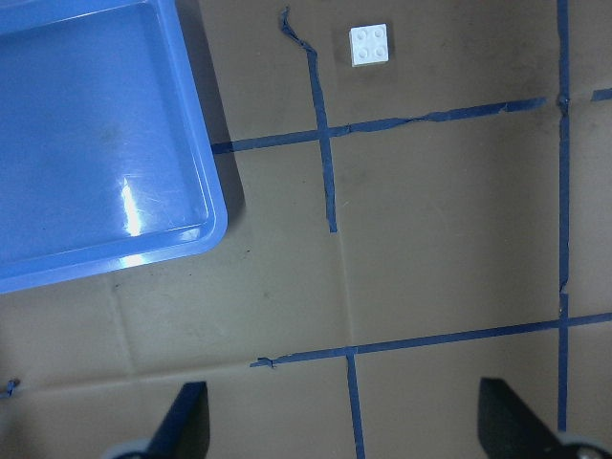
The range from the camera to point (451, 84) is 0.429 m.
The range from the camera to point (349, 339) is 0.493 m.
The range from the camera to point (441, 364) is 0.501 m.
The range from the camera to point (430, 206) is 0.457 m.
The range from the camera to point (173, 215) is 0.458 m.
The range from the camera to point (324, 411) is 0.515 m.
